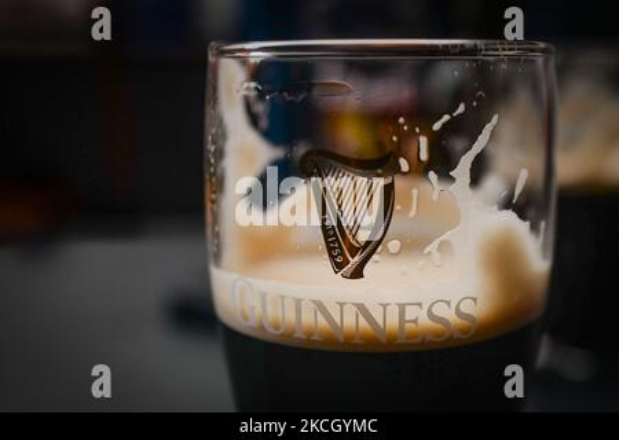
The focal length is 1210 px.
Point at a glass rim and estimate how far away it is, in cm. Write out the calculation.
Pixel: (383, 50)
Endpoints: (209, 50), (553, 47)
Apparent span = sqrt((553 - 209)**2 + (50 - 47)**2) = 344 px
True span ~ 8.2 cm
Distance = focal length * true span / apparent span = 1210 * 8.2 / 344 = 28.8 cm
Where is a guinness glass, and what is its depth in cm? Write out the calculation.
Pixel: (378, 222)
Endpoints: (373, 409), (387, 40)
Apparent span = sqrt((387 - 373)**2 + (409 - 40)**2) = 369 px
True span ~ 9.1 cm
Distance = focal length * true span / apparent span = 1210 * 9.1 / 369 = 29.8 cm
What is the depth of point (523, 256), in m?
0.313
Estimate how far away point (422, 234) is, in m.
0.292
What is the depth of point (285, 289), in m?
0.305
